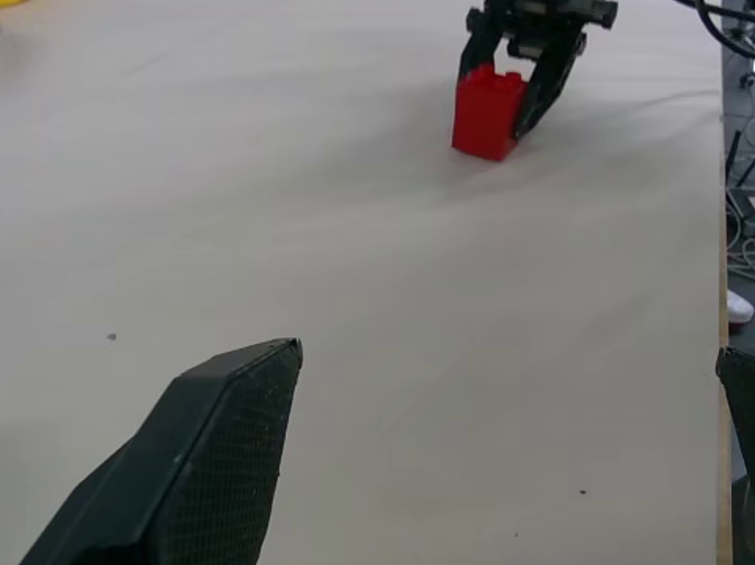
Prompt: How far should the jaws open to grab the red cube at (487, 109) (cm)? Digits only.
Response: 3.4

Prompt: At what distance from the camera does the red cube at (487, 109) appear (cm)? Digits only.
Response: 33.6

